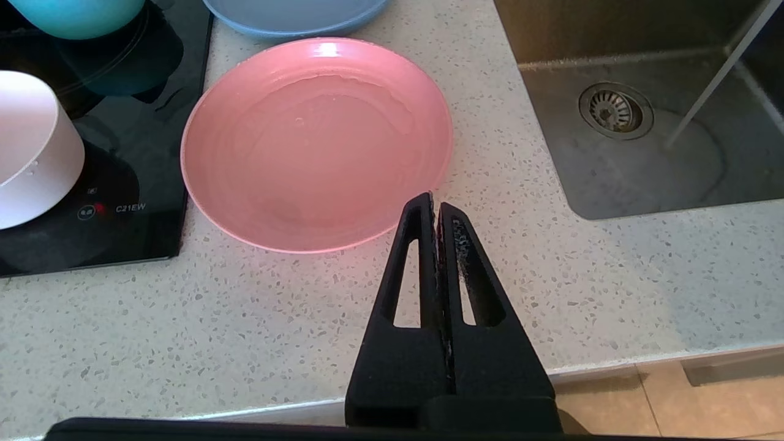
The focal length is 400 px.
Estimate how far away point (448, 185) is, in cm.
30.7
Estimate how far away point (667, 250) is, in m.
0.285
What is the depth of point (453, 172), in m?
0.313
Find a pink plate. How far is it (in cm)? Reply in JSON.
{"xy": [315, 144], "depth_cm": 33.3}
